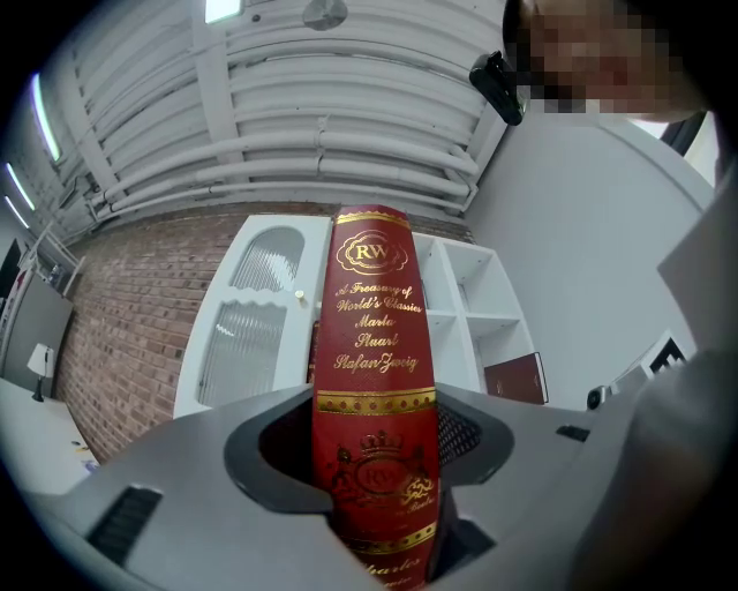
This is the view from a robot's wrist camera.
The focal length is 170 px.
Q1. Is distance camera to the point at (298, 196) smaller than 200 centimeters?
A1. Yes.

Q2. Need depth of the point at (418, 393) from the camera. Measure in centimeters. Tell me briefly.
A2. The camera sees the point at (418, 393) at a depth of 8.0 centimeters.

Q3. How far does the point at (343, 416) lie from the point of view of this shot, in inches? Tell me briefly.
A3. From where the picture was taken, the point at (343, 416) is about 3.0 inches away.

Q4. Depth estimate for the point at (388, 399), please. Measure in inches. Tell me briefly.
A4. In this image, the depth of the point at (388, 399) is roughly 3.0 inches.

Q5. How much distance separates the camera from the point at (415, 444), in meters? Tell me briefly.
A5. Along the camera's viewing axis, the point at (415, 444) is 0.071 meters out.

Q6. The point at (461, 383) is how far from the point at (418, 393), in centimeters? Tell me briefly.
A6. Measured point to point, the point at (418, 393) and the point at (461, 383) are 42.9 centimeters apart.

